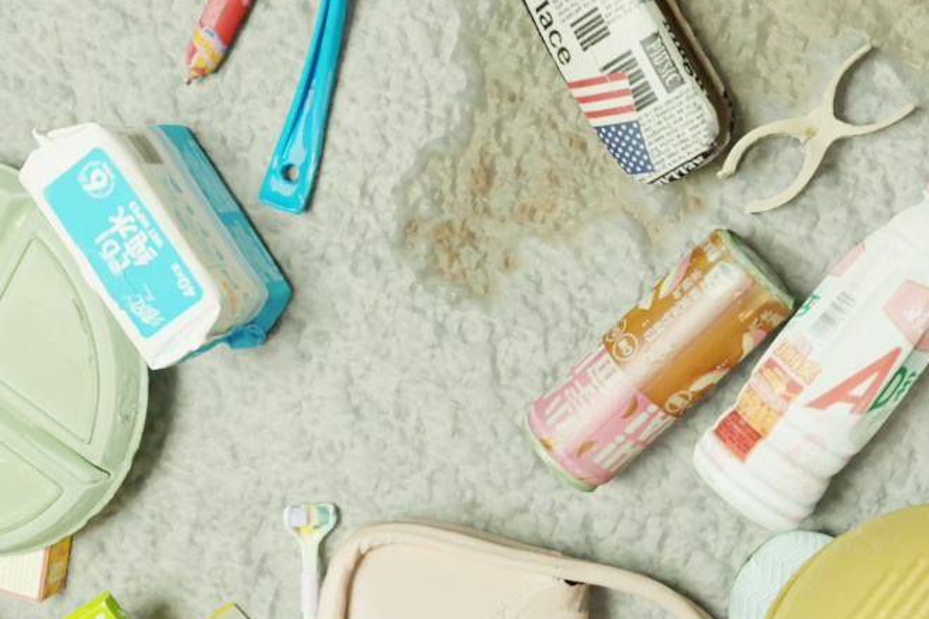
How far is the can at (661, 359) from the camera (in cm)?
66.1
